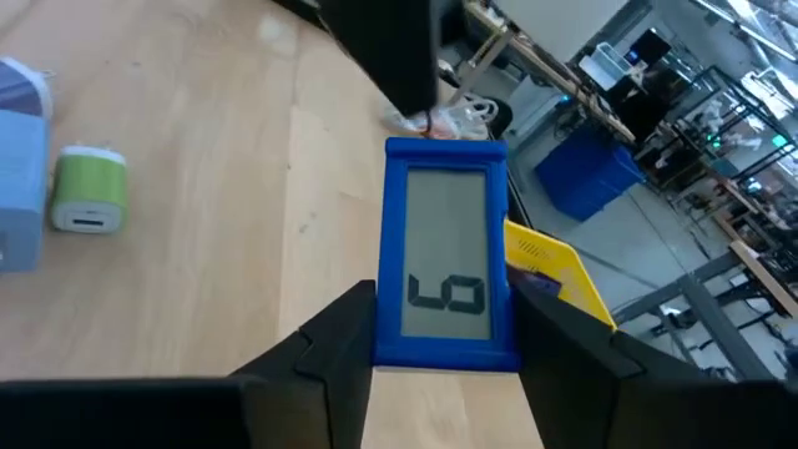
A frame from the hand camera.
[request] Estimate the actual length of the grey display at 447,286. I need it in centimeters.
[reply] Around 4.5 centimeters.
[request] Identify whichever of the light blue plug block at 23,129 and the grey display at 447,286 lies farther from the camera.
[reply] The light blue plug block.
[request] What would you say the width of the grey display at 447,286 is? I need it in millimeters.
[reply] Around 21 millimeters.
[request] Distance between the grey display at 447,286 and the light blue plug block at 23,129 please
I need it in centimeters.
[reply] Around 20.7 centimeters.
